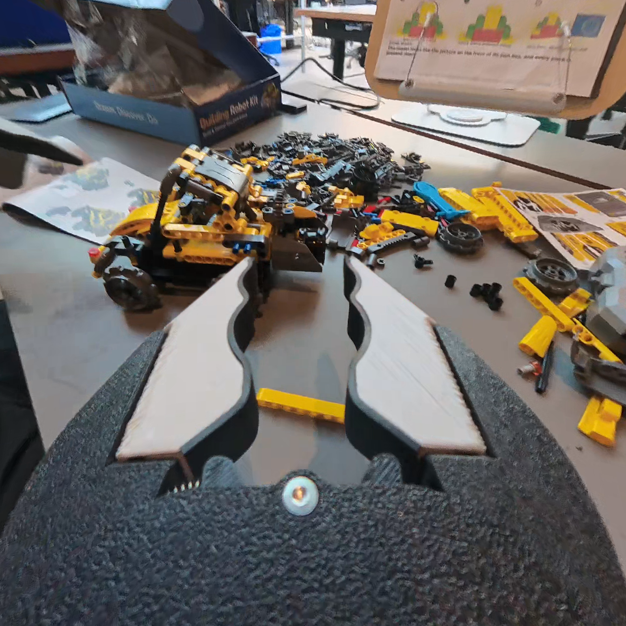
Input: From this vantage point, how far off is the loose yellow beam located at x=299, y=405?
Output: 189 millimeters from the camera.
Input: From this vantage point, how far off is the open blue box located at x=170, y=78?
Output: 480 millimeters from the camera.
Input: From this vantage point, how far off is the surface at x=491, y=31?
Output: 413 millimeters from the camera.
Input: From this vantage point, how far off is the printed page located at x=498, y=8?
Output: 404 millimeters from the camera.
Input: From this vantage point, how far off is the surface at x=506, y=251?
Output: 305 millimeters from the camera.
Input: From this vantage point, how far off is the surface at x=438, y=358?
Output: 86 millimeters from the camera.
